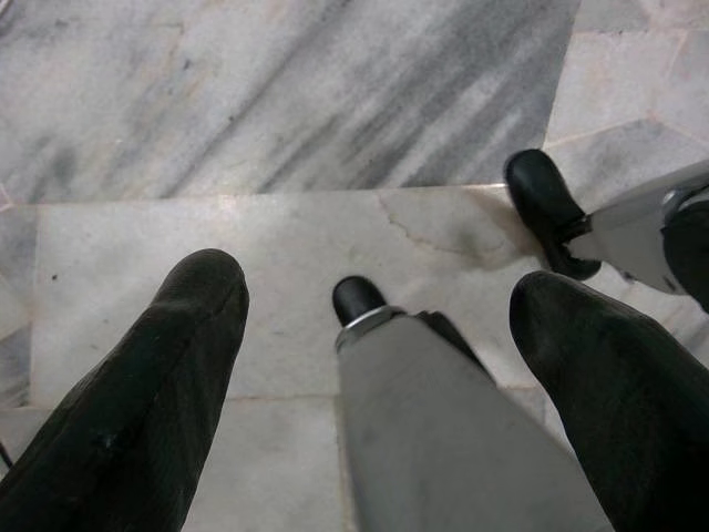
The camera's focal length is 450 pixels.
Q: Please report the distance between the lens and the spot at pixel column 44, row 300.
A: around 59 cm
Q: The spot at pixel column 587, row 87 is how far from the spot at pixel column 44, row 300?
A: around 77 cm
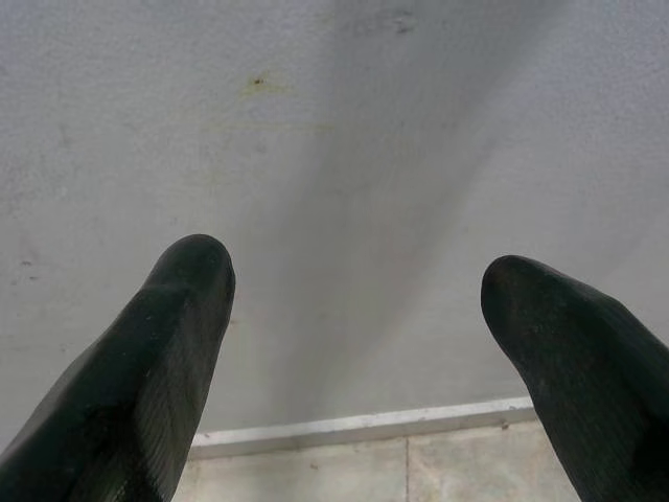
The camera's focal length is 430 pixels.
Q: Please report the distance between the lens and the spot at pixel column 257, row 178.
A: around 28 cm
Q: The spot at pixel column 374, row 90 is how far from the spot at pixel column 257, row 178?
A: around 9 cm
